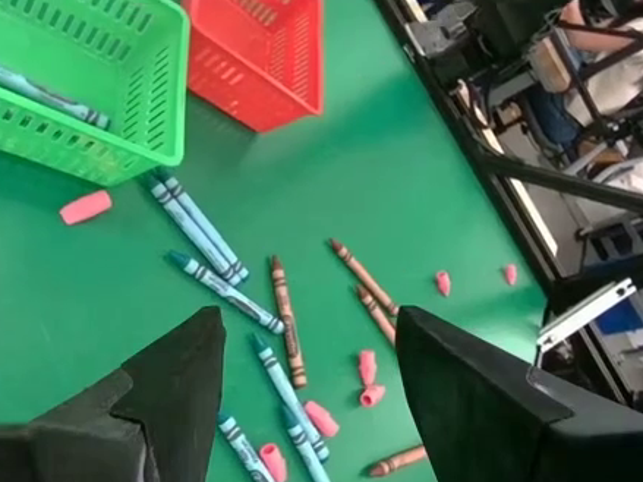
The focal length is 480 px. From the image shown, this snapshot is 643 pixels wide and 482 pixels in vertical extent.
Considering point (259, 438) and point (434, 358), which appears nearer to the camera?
point (434, 358)

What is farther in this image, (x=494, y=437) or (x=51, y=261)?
(x=51, y=261)

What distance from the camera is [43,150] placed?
0.217m

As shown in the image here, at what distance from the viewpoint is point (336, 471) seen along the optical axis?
314 millimetres

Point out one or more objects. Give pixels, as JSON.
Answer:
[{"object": "red mesh basket", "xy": [262, 47]}]

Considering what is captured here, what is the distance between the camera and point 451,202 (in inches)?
24.59

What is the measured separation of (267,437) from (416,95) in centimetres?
53.3

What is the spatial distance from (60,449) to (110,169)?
22.3 centimetres

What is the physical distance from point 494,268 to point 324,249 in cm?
34.2

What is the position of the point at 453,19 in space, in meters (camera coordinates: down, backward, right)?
(-0.315, -0.702, 0.186)

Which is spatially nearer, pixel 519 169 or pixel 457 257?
pixel 457 257

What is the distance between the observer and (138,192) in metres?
0.274

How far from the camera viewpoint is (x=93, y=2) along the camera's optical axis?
0.837ft

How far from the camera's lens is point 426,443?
9.3 cm

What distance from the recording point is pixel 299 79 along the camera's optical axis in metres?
0.383

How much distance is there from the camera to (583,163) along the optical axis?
7.164ft

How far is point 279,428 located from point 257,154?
0.204 meters

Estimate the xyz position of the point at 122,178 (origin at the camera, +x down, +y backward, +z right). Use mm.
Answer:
(-34, -245, -107)
